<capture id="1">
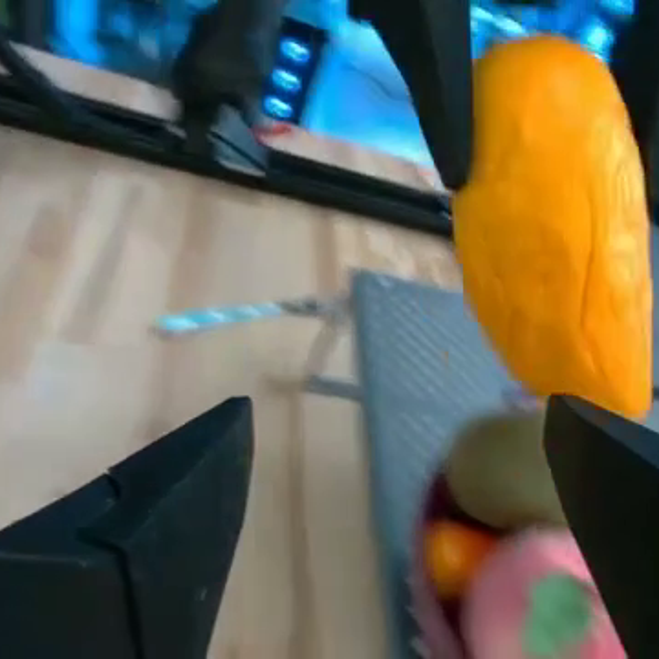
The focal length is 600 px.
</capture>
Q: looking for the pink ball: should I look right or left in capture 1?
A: right
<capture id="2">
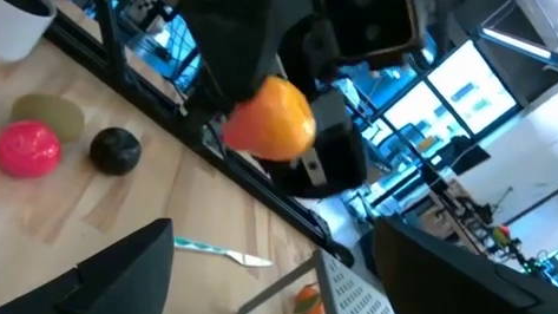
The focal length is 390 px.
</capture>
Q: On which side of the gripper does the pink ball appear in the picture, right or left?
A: left
